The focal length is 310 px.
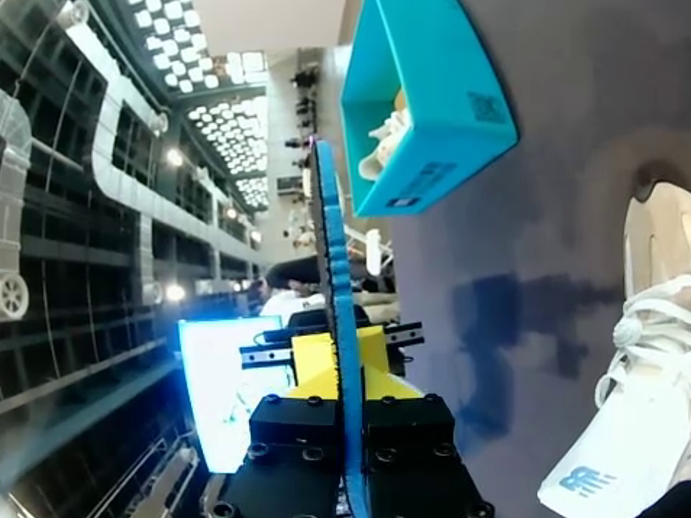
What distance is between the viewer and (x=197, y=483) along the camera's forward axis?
551.7cm

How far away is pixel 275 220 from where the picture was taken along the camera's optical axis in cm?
780.7

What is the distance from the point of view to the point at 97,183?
4.229m

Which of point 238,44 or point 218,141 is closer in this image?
point 238,44

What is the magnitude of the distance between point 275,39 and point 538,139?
20.672ft

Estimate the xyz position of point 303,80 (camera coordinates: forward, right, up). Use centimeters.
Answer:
(652.1, -105.9, 438.3)

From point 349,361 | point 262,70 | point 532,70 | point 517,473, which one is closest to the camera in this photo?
point 349,361

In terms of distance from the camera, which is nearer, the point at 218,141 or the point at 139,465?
the point at 139,465

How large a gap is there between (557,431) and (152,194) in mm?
7501

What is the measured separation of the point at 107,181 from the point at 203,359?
5.269m

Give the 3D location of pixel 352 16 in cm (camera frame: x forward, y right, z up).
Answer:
(378.4, 8.6, 391.9)

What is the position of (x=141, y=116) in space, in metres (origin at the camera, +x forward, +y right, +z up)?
(5.292, -4.732, 3.247)

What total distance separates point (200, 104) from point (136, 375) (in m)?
6.767

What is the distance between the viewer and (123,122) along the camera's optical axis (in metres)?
4.878

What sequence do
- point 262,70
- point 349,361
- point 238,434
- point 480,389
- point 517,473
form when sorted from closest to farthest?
1. point 349,361
2. point 517,473
3. point 480,389
4. point 238,434
5. point 262,70

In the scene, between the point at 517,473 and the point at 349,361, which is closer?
the point at 349,361

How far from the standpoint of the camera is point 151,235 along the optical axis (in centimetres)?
588.7

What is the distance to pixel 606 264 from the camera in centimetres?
20.2

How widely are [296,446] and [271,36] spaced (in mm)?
6473

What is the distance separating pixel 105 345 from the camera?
4.292 meters

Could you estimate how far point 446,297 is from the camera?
1.822ft

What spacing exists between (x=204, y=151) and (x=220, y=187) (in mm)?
1178

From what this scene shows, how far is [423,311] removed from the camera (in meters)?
0.680
